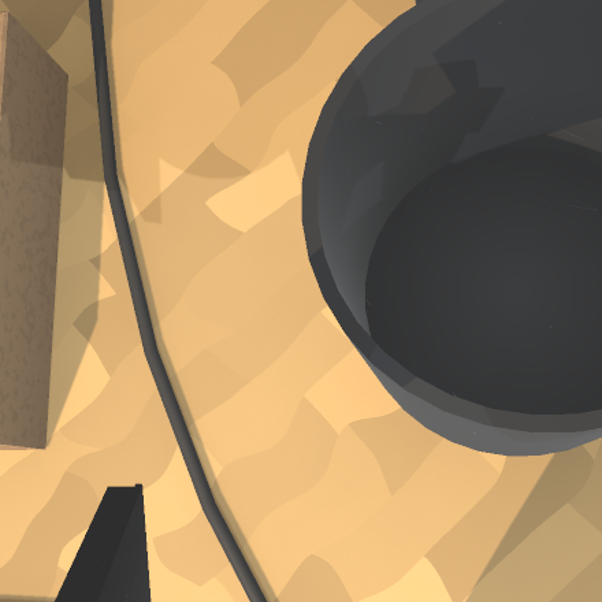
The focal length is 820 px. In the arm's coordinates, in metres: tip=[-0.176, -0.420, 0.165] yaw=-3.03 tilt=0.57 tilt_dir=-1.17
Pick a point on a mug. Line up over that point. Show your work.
Mug: at (553, 205)
Where the gripper would land: (417, 529)
Gap right in the picture ≈ 0.037 m
Gap up in the picture ≈ 0.085 m
Picture right, in the arm's axes = (cos(yaw), sin(yaw)) = (cos(-3.03), sin(-3.03)) = (-0.994, -0.111)
Picture up, in the arm's axes = (-sin(yaw), cos(yaw)) = (0.111, -0.994)
Move = gap right × picture right + gap up × picture up = 0.037 × (-0.994, -0.111) + 0.085 × (0.111, -0.994) = (-0.027, -0.089) m
New position = tip + move = (-0.176, -0.420) + (-0.027, -0.089) = (-0.203, -0.509) m
Distance to move = √((-0.027)² + (-0.089)²) = 0.093 m
Lined up to begin with (within 0.02 m)? 0.093 ≥ 0.02, so no
